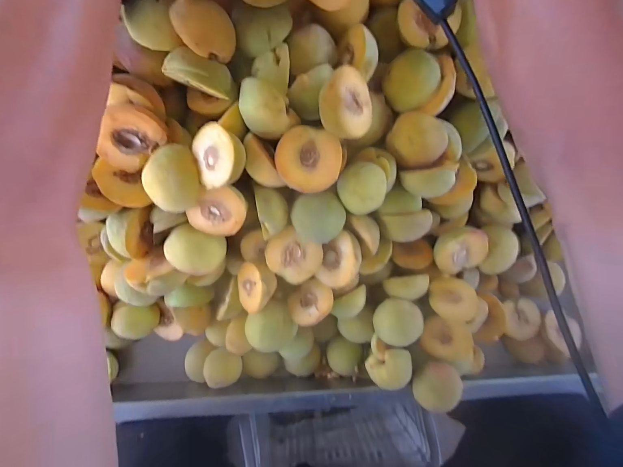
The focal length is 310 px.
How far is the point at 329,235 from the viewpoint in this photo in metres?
0.324

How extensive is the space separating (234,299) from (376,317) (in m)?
0.177

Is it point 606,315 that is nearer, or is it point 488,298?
point 606,315

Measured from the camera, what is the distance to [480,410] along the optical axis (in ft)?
1.832

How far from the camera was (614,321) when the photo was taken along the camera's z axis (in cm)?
15.3

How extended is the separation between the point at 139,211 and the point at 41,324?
0.215 meters

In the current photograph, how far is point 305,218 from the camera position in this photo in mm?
315

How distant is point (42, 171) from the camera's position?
0.159 metres

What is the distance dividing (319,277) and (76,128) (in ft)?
0.843

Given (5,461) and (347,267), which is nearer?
(5,461)

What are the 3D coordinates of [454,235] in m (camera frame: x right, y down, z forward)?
(0.171, 0.003, 0.369)

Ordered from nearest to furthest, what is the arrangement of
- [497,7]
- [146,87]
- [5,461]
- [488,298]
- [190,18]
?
[5,461] → [497,7] → [190,18] → [146,87] → [488,298]

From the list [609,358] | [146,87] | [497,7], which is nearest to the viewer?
[609,358]

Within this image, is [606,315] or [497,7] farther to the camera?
[497,7]

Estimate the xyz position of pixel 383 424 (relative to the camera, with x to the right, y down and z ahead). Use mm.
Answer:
(169, 448, 721)

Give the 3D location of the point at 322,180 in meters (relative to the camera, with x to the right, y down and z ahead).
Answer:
(0.010, -0.051, 0.295)

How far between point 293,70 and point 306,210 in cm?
13.6

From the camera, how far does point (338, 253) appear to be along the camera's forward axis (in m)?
0.346

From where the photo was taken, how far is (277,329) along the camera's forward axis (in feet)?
1.178

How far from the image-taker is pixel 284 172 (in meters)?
0.289

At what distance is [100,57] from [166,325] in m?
0.326

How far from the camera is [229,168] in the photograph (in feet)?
0.888

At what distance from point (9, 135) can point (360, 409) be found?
2.844ft
